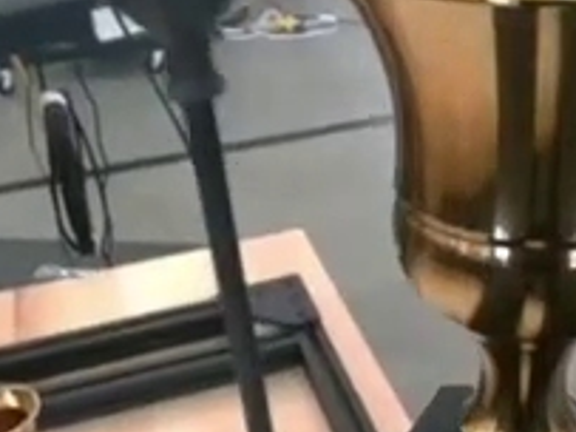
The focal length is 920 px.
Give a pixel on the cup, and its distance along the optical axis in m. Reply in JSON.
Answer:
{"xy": [546, 69], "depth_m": 0.070}

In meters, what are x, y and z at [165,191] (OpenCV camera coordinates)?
(-0.330, -0.064, 2.669)

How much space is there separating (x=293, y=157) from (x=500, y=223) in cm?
275.1

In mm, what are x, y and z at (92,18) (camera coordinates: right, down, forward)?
(-192, -196, 980)

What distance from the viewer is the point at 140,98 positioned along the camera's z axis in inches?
131.73

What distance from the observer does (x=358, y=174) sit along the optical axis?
2.66 m

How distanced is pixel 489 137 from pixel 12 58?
0.93m

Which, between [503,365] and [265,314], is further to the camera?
[265,314]

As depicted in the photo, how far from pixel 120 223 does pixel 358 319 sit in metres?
0.81

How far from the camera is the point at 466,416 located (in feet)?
0.30

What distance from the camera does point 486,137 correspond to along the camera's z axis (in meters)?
0.07

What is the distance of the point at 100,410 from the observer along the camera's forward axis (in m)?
0.58

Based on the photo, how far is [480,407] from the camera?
8.8cm

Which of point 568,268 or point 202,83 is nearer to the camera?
point 568,268

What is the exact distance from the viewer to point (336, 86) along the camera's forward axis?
327.2cm

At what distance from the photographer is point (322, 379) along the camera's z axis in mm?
575
